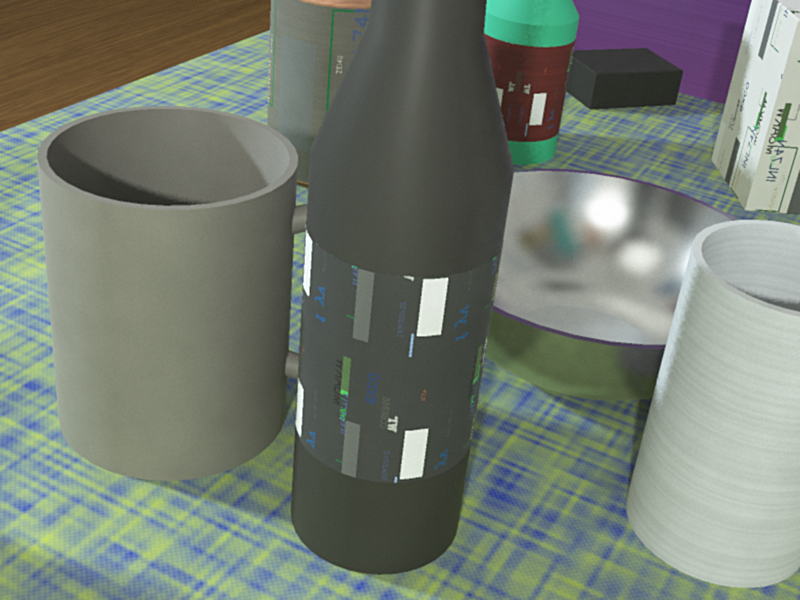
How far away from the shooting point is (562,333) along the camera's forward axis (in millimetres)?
408

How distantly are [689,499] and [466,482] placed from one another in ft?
0.277

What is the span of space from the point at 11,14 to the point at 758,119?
349.4cm

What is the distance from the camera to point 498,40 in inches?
25.28

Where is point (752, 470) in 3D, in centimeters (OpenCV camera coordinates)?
(11.3, 5.5, 35.3)

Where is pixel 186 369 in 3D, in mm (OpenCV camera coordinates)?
(-73, 24, 375)

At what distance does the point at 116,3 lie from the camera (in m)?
3.882

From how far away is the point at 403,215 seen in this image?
299mm

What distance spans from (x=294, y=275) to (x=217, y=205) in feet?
0.611

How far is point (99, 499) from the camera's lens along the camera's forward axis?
387 millimetres

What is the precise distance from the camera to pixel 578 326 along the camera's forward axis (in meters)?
0.509

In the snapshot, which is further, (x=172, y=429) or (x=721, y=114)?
(x=721, y=114)

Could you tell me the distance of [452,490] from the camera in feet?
1.195

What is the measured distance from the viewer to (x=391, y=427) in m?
0.336

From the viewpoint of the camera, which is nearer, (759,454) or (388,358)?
(388,358)

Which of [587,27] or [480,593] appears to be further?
[587,27]

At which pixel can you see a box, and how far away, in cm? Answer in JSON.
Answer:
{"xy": [623, 78], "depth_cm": 76.5}

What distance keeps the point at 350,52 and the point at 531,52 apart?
4.78 inches
